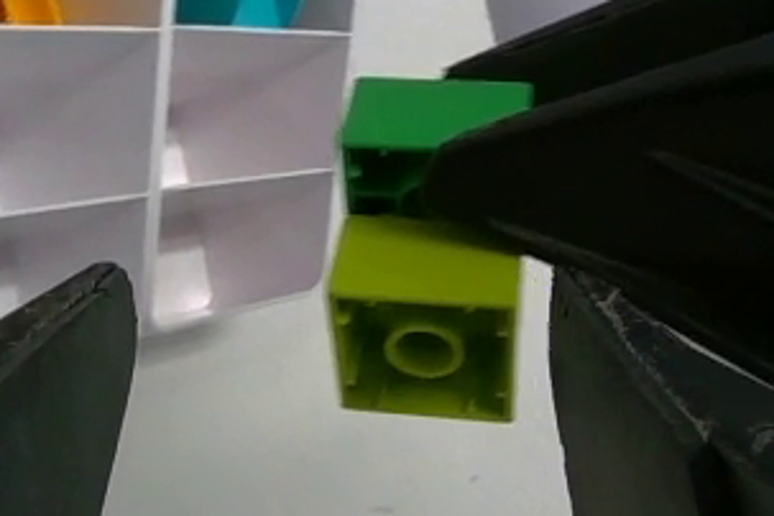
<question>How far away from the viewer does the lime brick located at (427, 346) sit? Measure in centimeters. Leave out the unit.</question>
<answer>17.6</answer>
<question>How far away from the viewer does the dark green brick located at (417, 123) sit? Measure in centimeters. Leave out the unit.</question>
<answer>17.0</answer>
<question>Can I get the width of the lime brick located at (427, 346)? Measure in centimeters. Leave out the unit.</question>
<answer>3.1</answer>
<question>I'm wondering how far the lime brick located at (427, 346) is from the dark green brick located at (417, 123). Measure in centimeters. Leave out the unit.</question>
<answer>3.9</answer>
